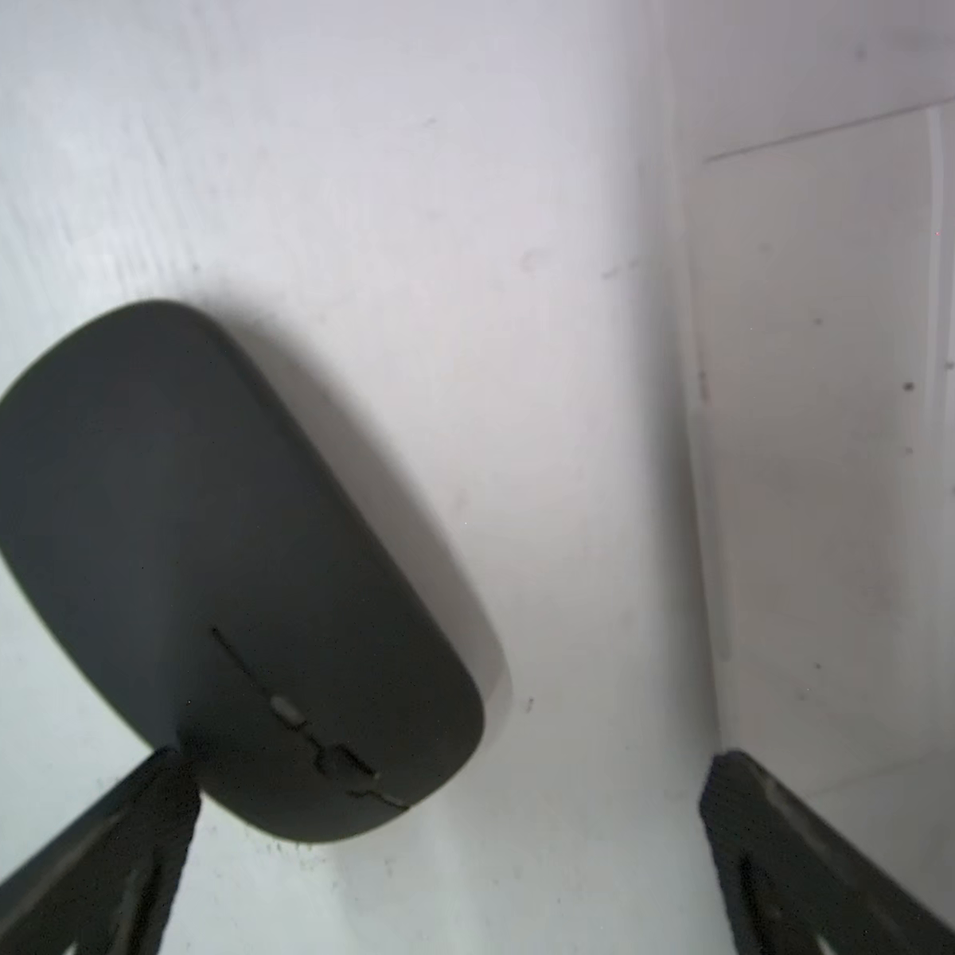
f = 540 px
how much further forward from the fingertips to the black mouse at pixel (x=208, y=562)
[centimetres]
1.1
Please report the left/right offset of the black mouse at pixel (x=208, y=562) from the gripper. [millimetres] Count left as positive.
39
